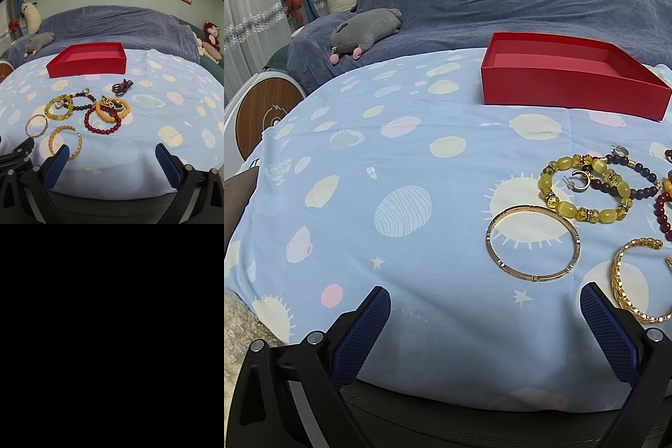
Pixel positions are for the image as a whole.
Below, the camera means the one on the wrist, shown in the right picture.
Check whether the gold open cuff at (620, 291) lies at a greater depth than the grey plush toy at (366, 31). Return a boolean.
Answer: false
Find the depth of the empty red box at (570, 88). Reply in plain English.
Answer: The empty red box at (570, 88) appears at a camera distance of 21.1 centimetres.
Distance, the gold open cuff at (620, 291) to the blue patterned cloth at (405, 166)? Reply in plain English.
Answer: A straight line from the gold open cuff at (620, 291) to the blue patterned cloth at (405, 166) would be 19.8 centimetres long.
